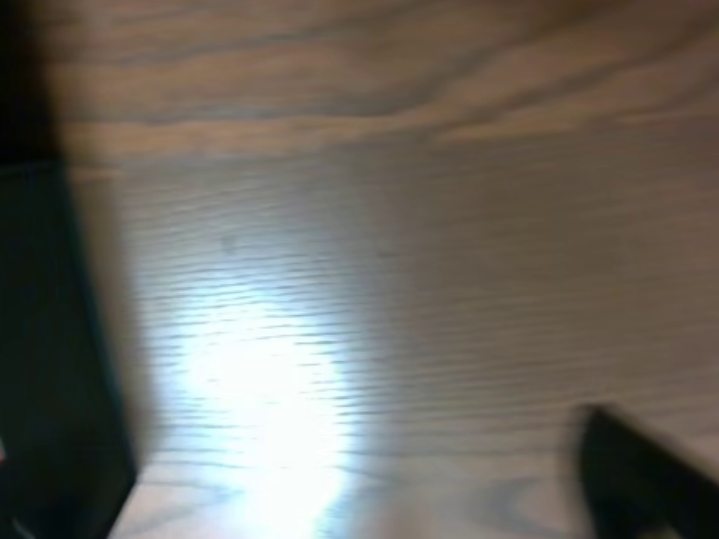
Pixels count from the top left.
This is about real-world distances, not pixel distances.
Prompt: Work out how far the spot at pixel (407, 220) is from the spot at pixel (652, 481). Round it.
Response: Straight line: 0.17 m.

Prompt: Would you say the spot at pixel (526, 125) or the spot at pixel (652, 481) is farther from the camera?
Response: The farther one is the spot at pixel (526, 125).

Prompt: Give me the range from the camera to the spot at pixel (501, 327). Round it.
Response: Its depth is about 0.25 m.

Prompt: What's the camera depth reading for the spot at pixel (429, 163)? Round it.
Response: Around 0.22 m.

